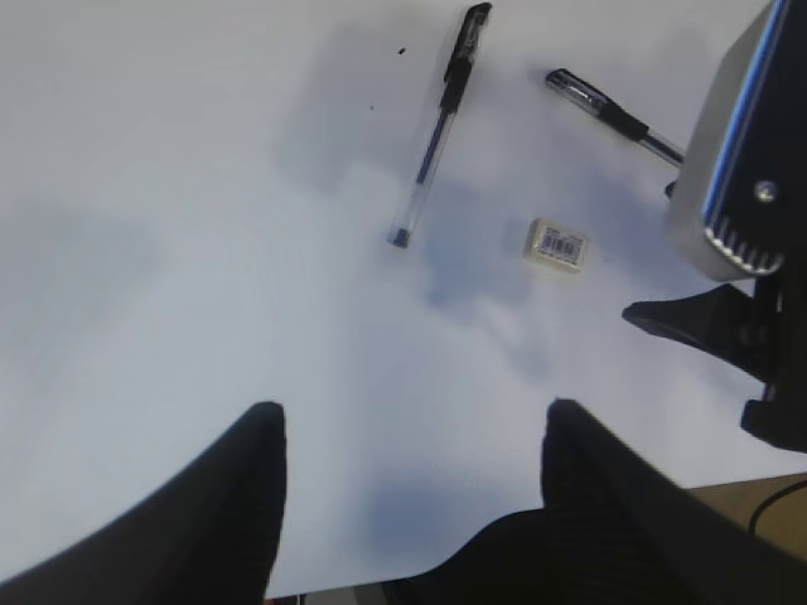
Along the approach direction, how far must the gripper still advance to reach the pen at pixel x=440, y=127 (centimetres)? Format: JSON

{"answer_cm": 25.6}

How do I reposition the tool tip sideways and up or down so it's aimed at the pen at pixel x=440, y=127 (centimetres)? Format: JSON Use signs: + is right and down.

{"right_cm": 1.7, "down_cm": -2.9}

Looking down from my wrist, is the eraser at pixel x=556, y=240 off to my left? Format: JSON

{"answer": false}

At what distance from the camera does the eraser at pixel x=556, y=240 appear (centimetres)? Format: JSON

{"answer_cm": 35.1}

